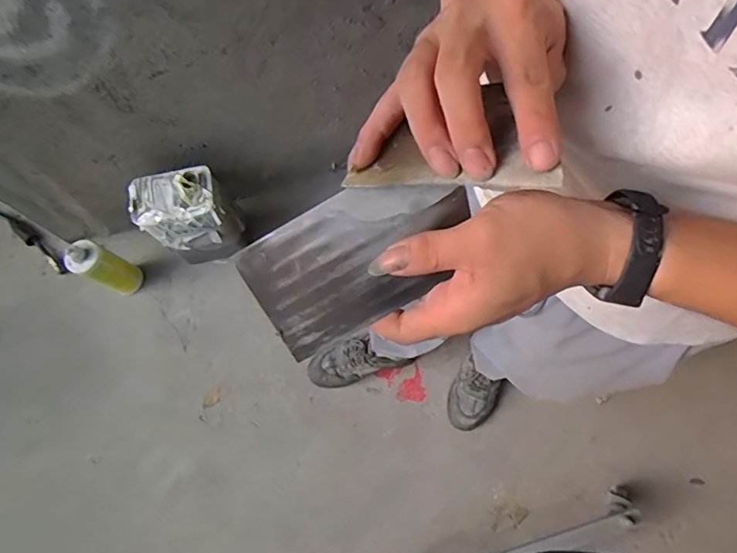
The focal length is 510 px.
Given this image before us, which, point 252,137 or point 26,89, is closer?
point 26,89

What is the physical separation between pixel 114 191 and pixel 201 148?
0.822ft

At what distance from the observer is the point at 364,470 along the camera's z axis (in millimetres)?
1189

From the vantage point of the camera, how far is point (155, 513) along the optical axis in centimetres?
114.0

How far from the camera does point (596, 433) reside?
3.763 ft

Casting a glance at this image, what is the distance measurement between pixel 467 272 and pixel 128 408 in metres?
1.22

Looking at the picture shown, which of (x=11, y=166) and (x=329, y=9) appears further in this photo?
(x=11, y=166)

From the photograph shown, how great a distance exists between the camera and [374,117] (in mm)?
279

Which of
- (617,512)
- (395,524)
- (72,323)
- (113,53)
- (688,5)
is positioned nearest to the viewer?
(688,5)

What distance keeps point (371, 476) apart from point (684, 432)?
0.71 meters

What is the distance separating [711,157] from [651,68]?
5.3cm

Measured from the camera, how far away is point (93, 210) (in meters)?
1.26

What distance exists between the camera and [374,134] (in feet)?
0.91

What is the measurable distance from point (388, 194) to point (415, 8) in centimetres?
85.5

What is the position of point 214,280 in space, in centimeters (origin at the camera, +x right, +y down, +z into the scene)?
(-39.7, 1.0, 133.3)

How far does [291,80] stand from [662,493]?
1206mm

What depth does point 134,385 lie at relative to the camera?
4.173 feet

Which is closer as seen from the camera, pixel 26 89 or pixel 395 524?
pixel 26 89

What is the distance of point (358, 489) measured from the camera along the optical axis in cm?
117.5

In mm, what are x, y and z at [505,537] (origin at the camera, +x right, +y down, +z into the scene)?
(297, 563, 1104)

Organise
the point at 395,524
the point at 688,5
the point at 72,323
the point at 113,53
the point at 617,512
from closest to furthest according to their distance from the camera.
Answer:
the point at 688,5 < the point at 113,53 < the point at 617,512 < the point at 395,524 < the point at 72,323

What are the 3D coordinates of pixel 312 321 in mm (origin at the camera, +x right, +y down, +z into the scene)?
(-33, 27, 304)

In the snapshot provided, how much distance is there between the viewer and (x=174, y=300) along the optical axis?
131.9cm
